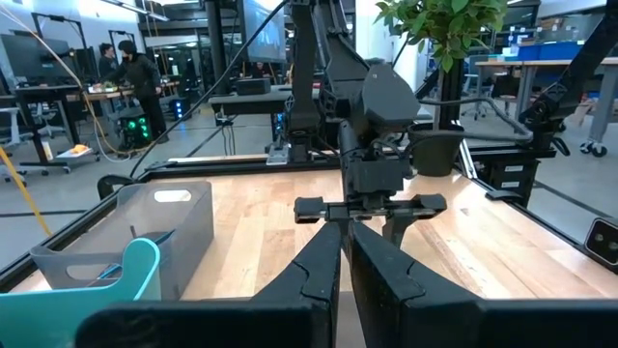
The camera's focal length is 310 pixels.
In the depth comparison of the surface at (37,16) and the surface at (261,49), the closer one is the surface at (261,49).
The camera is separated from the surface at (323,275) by 6.7cm.
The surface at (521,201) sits 55.0cm from the camera.
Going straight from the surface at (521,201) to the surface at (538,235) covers 12.4cm.
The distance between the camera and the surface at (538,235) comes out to 44.3cm.
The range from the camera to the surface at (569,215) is 226.1cm.
